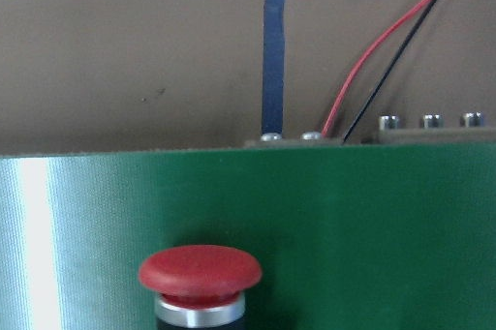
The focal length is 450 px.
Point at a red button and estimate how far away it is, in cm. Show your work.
Pixel: (190, 273)
Endpoints: (139, 273), (261, 273)
Apparent size = 261 − 139 = 122 px
True size ≈ 4.0 cm
Distance = focal length × true size ÷ apparent size = 450 × 4.0 ÷ 122 = 14.8 cm
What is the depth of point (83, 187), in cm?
16.4
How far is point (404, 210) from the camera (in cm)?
15.7
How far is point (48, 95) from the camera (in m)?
0.229
